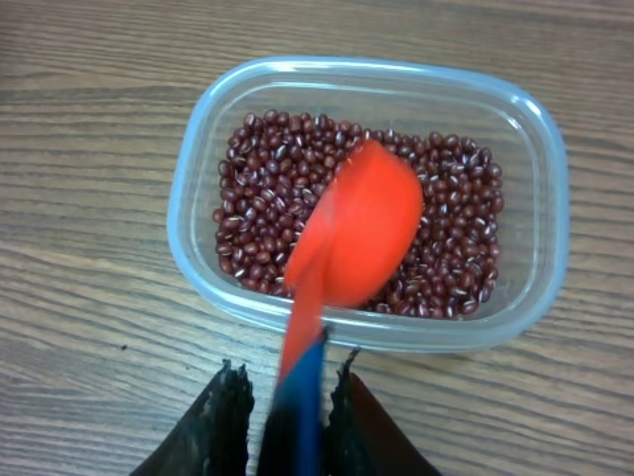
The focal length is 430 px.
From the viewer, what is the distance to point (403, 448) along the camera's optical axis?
6.2cm

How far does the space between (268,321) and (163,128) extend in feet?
0.532

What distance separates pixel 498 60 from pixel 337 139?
5.23 inches

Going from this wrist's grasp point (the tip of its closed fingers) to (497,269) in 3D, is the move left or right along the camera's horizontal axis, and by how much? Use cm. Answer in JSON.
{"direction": "right", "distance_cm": 8.7}

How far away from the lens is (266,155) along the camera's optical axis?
0.210 meters

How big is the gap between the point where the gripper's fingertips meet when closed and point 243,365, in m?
0.143

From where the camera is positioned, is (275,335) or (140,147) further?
(140,147)

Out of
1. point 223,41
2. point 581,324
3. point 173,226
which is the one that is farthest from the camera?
point 223,41

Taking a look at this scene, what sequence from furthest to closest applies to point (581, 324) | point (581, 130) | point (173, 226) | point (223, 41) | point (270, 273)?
point (223, 41)
point (581, 130)
point (581, 324)
point (270, 273)
point (173, 226)

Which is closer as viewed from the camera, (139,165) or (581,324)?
(581,324)

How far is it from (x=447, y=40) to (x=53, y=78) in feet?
0.862

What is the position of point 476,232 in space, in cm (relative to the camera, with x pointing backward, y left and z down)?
(-20.7, -7.5, -0.3)

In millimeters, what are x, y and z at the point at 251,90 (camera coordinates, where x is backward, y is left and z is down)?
(-195, 30, -68)

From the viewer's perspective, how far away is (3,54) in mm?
287

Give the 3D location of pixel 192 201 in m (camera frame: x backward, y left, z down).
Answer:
(-0.182, 0.054, -0.016)

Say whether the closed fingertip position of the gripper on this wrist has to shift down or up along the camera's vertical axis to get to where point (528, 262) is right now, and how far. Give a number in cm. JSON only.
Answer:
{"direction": "up", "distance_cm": 2.5}

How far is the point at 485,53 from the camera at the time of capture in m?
0.274

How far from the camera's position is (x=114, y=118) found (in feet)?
0.887

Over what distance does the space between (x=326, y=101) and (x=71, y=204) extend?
17.0 centimetres

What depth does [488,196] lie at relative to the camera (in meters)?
0.208

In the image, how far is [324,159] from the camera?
21.4 cm

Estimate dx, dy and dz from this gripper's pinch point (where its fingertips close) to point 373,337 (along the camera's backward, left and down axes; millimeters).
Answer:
(-68, -26, 3)

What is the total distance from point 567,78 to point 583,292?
13.2 centimetres

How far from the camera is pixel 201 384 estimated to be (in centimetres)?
22.7

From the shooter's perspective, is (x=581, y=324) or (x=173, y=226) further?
(x=581, y=324)

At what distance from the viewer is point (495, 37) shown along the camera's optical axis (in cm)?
27.7

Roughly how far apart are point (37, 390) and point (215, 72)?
21.8 centimetres
